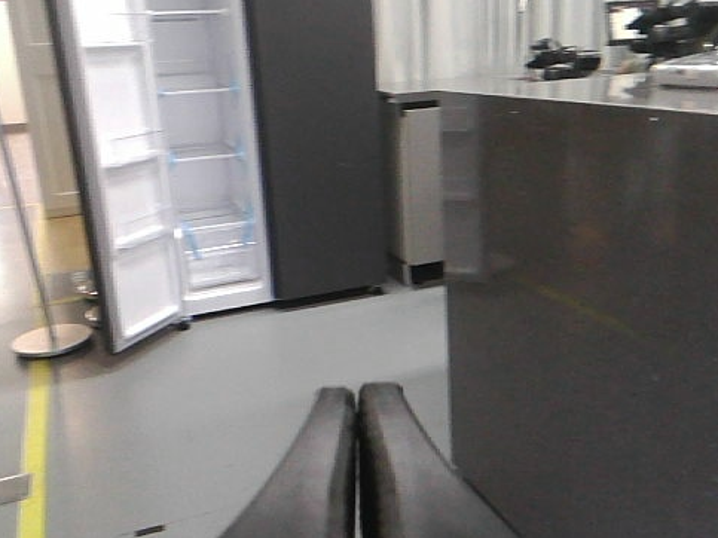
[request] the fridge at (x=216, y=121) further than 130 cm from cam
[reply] yes
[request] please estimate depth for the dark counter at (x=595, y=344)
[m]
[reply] about 1.203 m
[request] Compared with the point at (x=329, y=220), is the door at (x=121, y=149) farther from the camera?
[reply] no
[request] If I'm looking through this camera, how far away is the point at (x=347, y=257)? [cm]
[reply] about 294.1 cm
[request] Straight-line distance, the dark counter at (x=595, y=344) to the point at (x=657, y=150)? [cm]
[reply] about 34.9 cm
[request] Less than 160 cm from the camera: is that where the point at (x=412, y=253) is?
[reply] no
